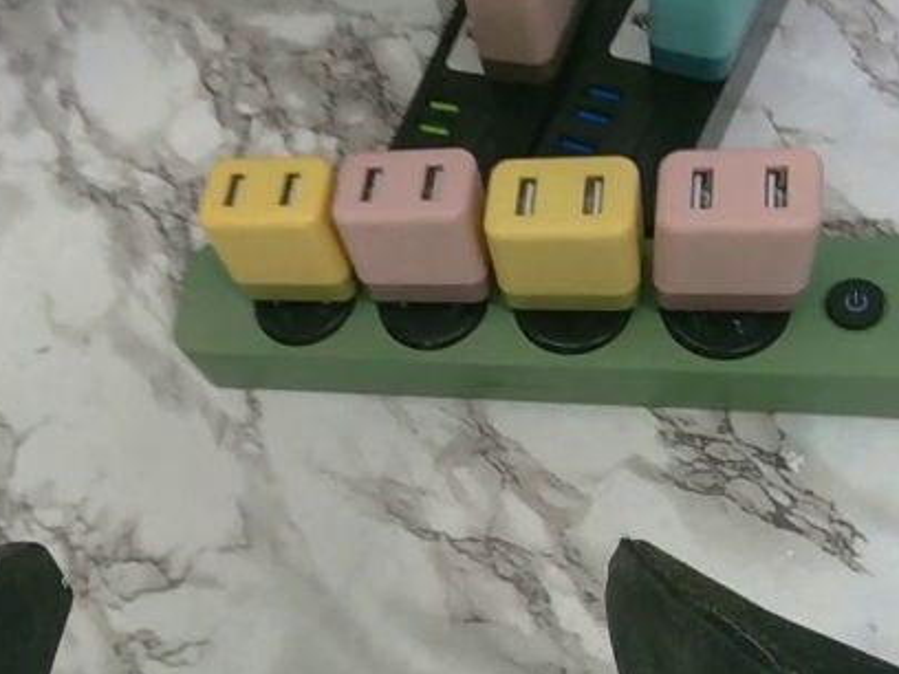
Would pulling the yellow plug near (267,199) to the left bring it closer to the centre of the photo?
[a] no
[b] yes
a
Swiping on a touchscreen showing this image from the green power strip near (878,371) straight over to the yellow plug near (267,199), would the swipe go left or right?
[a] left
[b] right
a
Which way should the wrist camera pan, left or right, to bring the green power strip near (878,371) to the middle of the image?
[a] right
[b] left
a
